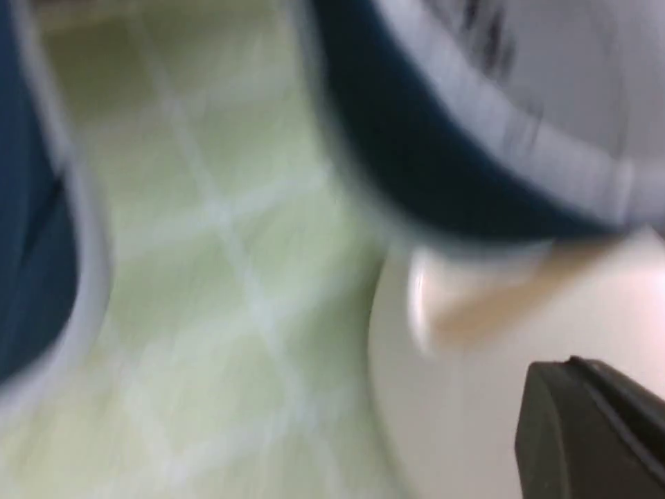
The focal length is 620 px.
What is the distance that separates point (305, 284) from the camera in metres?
0.220

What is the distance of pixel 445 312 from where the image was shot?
0.198 meters

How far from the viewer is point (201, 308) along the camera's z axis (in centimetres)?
21.3

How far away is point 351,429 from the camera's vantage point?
0.223 meters

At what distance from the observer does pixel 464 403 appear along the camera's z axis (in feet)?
0.653

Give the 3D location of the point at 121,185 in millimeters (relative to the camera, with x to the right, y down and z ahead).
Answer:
(-70, -21, 208)

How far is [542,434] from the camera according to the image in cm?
10.2

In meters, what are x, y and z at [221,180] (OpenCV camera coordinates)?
(-0.038, -0.024, 0.215)

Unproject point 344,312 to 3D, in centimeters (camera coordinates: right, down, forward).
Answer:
(0.4, 2.2, 22.3)

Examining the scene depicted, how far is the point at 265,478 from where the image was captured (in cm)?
21.7

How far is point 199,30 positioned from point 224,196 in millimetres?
58

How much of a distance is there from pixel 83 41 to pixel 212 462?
148 mm

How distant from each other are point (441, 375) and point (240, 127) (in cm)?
10.8

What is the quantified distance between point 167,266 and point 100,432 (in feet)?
0.193

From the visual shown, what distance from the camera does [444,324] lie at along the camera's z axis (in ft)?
0.648

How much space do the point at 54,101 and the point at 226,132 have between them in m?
0.056

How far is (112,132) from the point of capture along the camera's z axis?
20.9 centimetres

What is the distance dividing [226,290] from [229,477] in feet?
0.211
